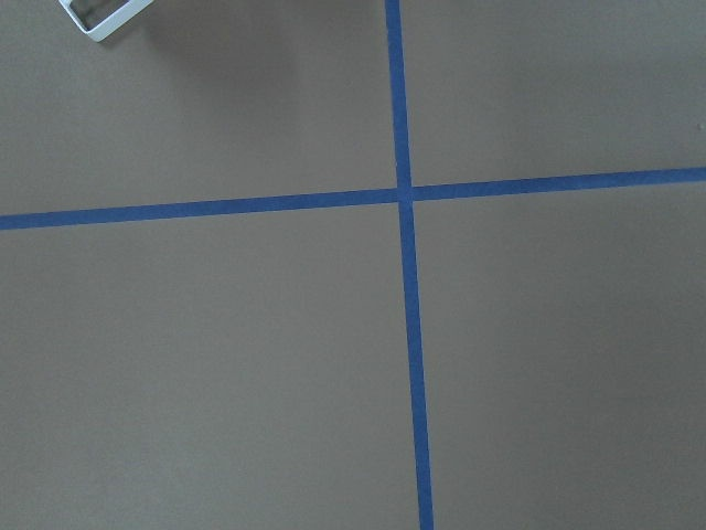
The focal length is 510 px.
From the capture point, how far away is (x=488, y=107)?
0.349m

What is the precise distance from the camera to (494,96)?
1.143ft

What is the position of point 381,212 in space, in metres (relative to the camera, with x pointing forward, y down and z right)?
(0.352, -0.038, 0.019)

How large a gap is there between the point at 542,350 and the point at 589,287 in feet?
0.177

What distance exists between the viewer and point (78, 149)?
352 millimetres

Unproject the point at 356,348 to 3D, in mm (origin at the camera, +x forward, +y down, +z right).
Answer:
(356, 56, 2)

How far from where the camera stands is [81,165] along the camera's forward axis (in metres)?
0.353

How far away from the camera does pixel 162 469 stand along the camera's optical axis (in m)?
0.361

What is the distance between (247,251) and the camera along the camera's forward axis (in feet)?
1.162

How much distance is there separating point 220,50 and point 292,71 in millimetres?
52

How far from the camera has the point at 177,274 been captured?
355 millimetres

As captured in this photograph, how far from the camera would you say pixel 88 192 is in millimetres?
354

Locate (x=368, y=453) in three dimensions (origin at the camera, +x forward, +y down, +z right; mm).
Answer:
(360, 130, 11)

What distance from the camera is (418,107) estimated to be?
1.146 ft

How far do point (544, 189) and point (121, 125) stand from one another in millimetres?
292

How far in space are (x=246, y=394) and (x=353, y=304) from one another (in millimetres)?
98

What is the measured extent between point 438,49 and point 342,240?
0.145 m

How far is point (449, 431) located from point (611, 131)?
233 millimetres
